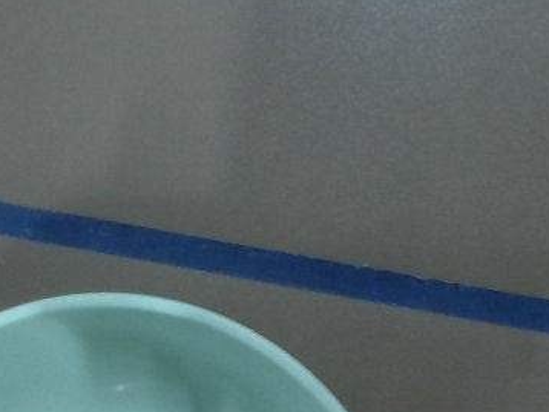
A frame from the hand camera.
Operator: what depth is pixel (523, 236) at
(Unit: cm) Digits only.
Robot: 20.1
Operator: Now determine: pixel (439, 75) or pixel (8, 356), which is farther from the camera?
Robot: pixel (439, 75)
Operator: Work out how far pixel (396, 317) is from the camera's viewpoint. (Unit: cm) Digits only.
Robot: 20.3
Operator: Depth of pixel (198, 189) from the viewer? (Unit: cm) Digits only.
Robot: 20.9
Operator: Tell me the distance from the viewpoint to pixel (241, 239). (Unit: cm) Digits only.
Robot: 20.8
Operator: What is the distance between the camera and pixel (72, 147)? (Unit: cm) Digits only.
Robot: 21.3
